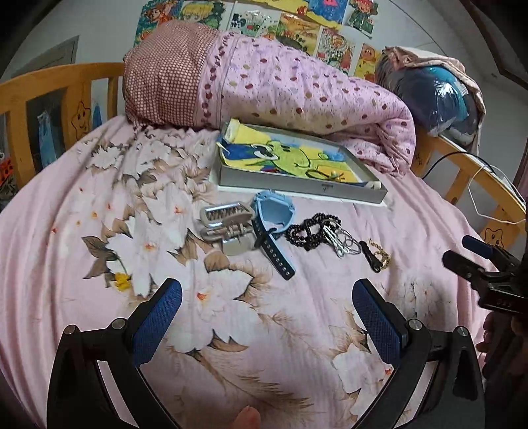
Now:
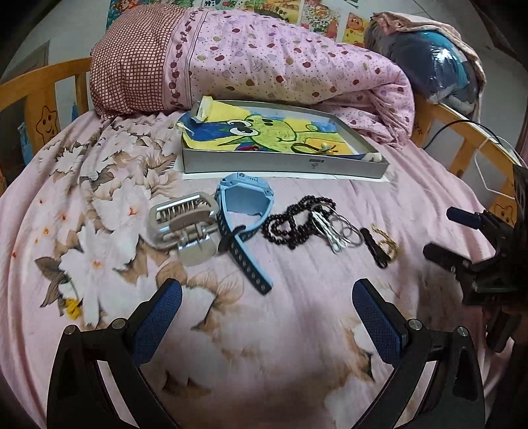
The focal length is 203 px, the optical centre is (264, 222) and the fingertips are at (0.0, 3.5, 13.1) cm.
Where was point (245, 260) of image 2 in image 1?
[276, 253]
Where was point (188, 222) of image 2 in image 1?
[235, 221]
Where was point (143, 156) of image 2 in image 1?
[183, 166]
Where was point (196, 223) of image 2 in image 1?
[239, 224]
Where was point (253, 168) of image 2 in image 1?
[275, 187]
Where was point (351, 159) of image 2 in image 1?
[355, 186]
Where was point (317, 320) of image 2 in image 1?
[327, 302]
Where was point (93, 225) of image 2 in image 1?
[146, 216]
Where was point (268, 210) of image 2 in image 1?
[290, 220]
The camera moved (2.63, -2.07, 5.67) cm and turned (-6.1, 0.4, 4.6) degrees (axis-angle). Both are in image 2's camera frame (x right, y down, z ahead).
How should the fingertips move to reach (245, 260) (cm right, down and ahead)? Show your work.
In image 1: (276, 253)
Lens distortion: small
With the camera's turn undone = (276, 253) rotated by (6.1, -0.4, -4.6) degrees = (276, 230)
Shift in x = 276 − 245 = 31 px
Pixels from centre = 276 − 264 = 12 px
Depth = (focal length × move right − pixels from centre × move ahead) / shift = (203 × 2.63 − 12 × 5.67) / 31 = (533.89 − 68.04) / 31 = 465.85 / 31 = 15.0 cm
Right of the camera = (x − centre x) × depth / focal length = (245 − 264) × 15.0 / 203 = -1.4 cm
Down from the camera = (y − centre y) × depth / focal length = (260 − 222) × 15.0 / 203 = 2.8 cm
Offset = (right, down, depth) − fingertips = (-1.4, 2.8, 15.0) − (0.0, 3.5, 13.1) = (-1.4, -0.7, 1.9) cm
Is that point where the fingertips would close? no
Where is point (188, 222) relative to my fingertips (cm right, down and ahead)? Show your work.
In image 1: (235, 221)
Lens distortion: small
With the camera's turn undone = (235, 221) rotated by (6.1, -0.4, -4.6) degrees = (233, 202)
Shift in x = 233 − 188 = 45 px
Pixels from centre = 233 − 264 = -31 px
Depth = (focal length × move right − pixels from centre × move ahead) / shift = (203 × 2.63 − (-31) × 5.67) / 45 = (533.89 − (-175.77)) / 45 = 709.66 / 45 = 15.8 cm
Right of the camera ≈ -6.2 cm
Down from the camera ≈ 0.0 cm
Offset = (right, down, depth) − fingertips = (-6.2, 0.0, 15.8) − (0.0, 3.5, 13.1) = (-6.2, -3.5, 2.7) cm
Is that point where the fingertips would close? no
